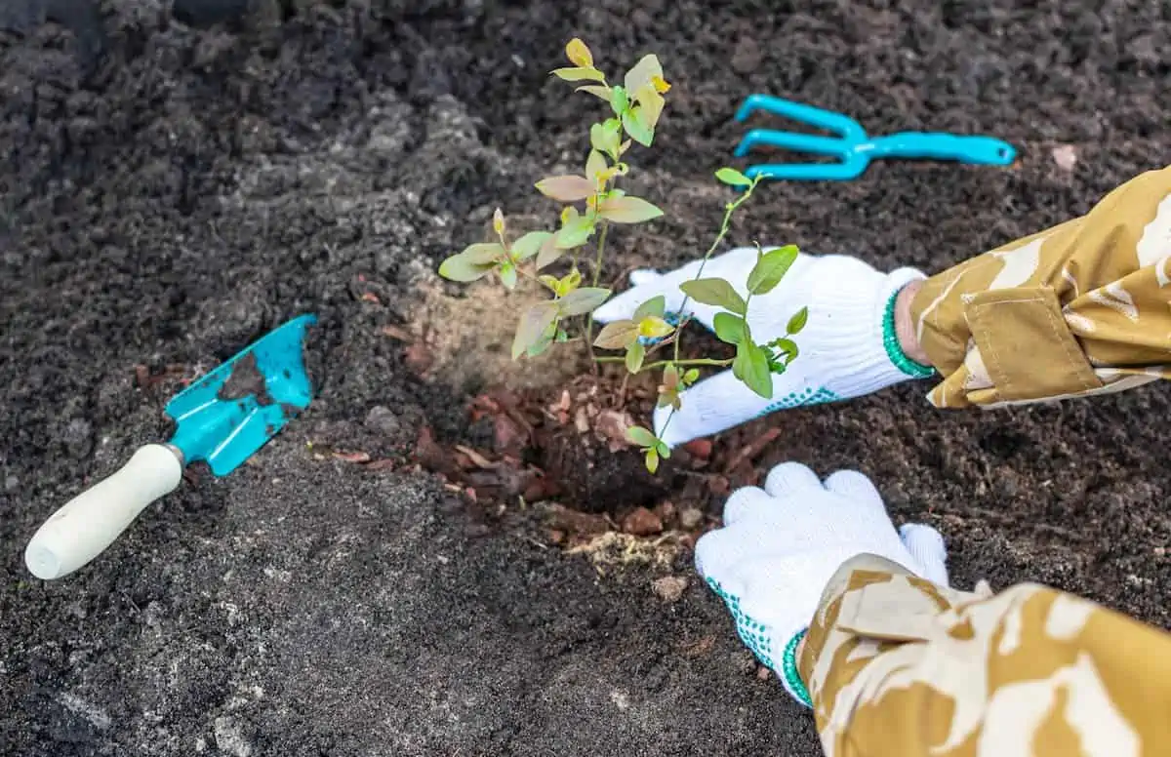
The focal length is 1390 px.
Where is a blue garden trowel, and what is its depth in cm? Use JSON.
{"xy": [195, 436], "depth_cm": 92.1}
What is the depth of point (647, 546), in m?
0.922
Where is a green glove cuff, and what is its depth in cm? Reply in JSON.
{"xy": [897, 347], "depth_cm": 88.4}
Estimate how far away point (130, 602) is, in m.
0.867
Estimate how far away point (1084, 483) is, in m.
0.972
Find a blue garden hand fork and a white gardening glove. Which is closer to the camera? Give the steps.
Blue garden hand fork: pixel (855, 144), depth ≈ 111.3 cm
White gardening glove: pixel (819, 345), depth ≈ 89.6 cm
Comparison: 89.6 < 111.3
Closer to the camera: white gardening glove
